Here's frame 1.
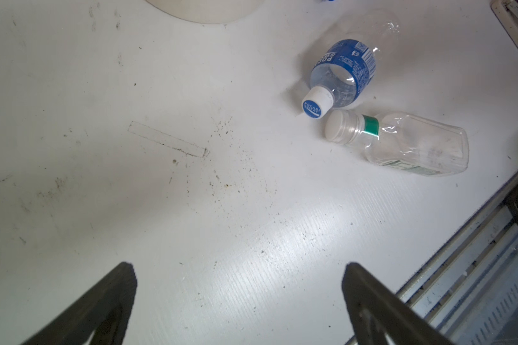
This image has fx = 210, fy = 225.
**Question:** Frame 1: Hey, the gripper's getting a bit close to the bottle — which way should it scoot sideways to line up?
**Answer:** Right.

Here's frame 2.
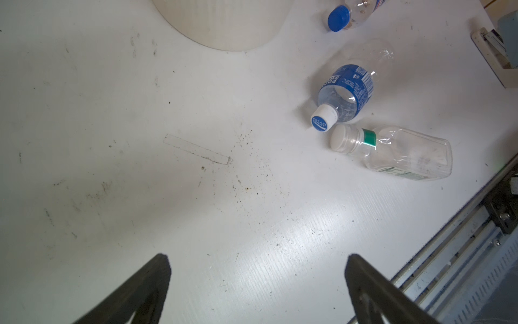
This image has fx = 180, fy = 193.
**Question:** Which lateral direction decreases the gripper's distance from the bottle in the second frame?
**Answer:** Right.

